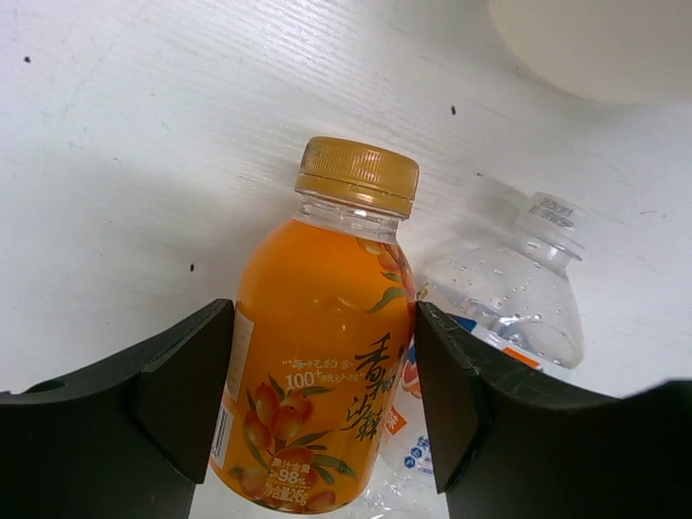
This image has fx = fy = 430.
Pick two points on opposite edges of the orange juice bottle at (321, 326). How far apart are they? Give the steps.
Real size: about 5.6 cm
Edges: (236, 310), (409, 344)
Size in the image = sqrt((409 - 236)^2 + (344 - 310)^2) = 176 px
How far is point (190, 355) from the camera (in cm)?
10.7
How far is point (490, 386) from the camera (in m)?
0.075
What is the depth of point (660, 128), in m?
0.211
